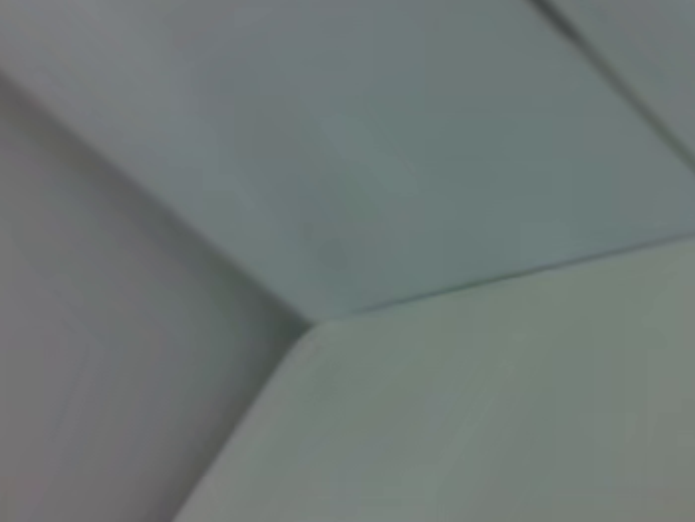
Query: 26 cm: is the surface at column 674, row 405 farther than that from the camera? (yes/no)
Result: yes
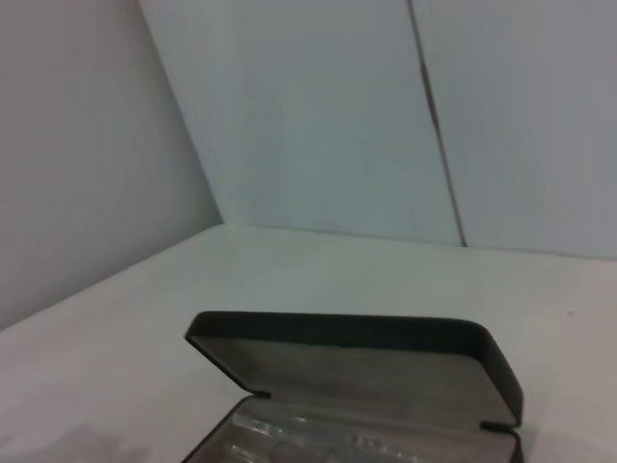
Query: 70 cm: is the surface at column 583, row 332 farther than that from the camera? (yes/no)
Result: no
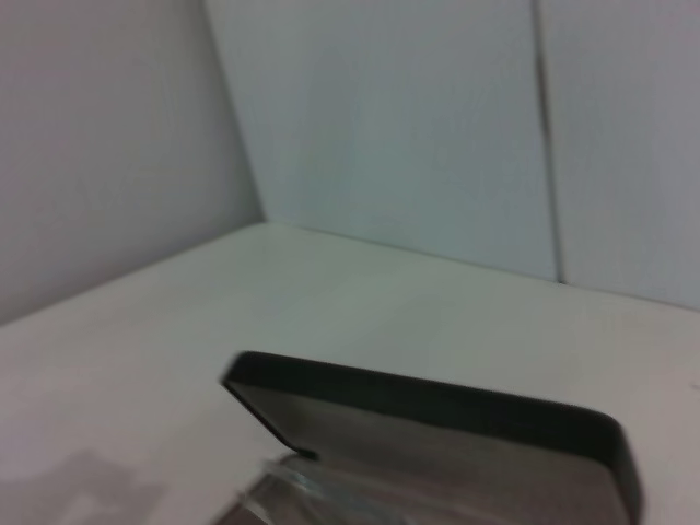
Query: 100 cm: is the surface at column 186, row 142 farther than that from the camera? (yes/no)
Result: no
